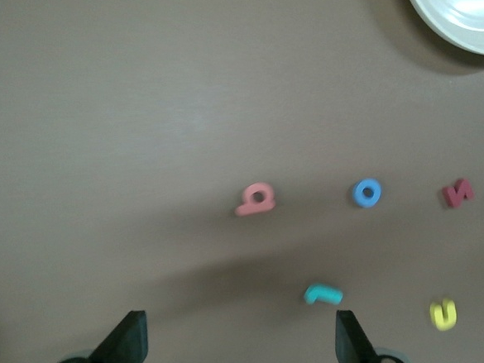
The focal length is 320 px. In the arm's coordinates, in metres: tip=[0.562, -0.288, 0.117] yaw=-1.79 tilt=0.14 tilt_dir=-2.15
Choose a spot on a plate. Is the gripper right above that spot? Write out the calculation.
Plate: at (483, 23)
Spot straight below the gripper: (232, 247)
Gap right in the image ~ 0.232 m
Gap up in the image ~ 0.195 m
Image right, in the arm's axes = (cos(yaw), sin(yaw)) = (cos(-1.79), sin(-1.79)) = (-0.217, -0.976)
Image up, in the arm's axes = (-sin(yaw), cos(yaw)) = (0.976, -0.217)
Move = gap right * image right + gap up * image up = 0.232 * (-0.217, -0.976) + 0.195 * (0.976, -0.217) = (0.140, -0.269) m
Goal = tip + move = (0.562, -0.288) + (0.140, -0.269) = (0.702, -0.557) m
Distance to move = sqrt(0.140**2 + (-0.269)**2) = 0.303 m
Lined up (within 0.02 m)? 0.303 >= 0.02, so no
